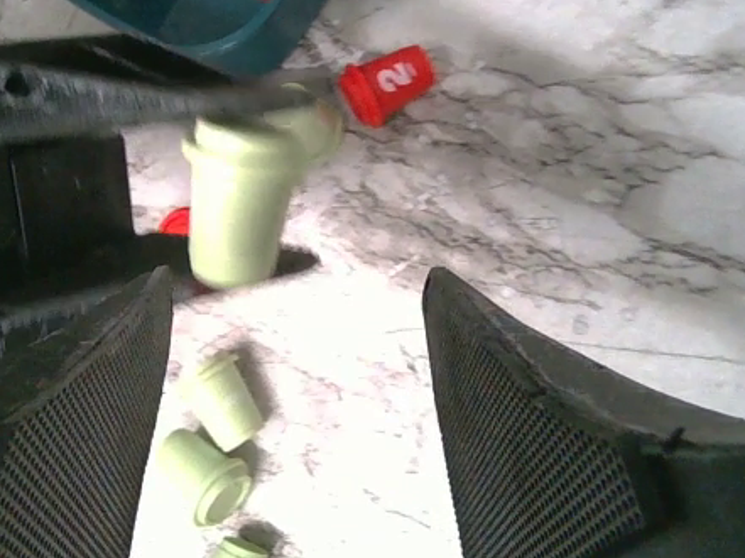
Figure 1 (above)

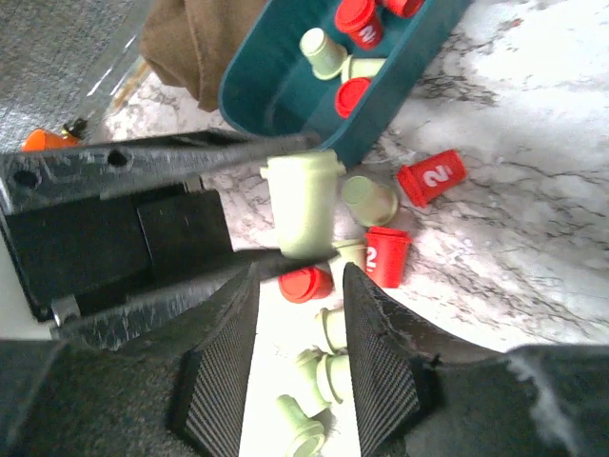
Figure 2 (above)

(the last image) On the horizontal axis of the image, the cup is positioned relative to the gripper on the right.
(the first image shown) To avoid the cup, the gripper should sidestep right.
